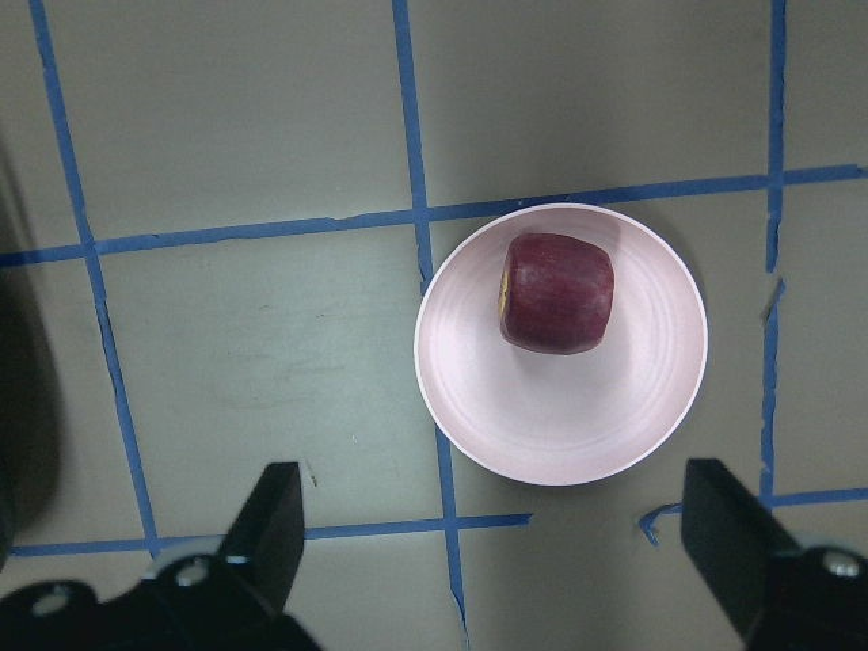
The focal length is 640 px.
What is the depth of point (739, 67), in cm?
40.9
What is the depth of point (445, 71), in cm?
41.6
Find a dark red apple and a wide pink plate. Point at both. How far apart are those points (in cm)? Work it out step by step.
Dark red apple: at (556, 290), depth: about 37.0 cm
Wide pink plate: at (556, 422), depth: about 46.3 cm
Difference in the image plane: about 9.3 cm
Depth difference = 46.3 - 37.0 = 9.3 cm
Total distance = sqrt(difference in the image plane^2 + depth difference^2) = sqrt(9.3^2 + 9.3^2) = 13.2 cm
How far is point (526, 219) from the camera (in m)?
0.42
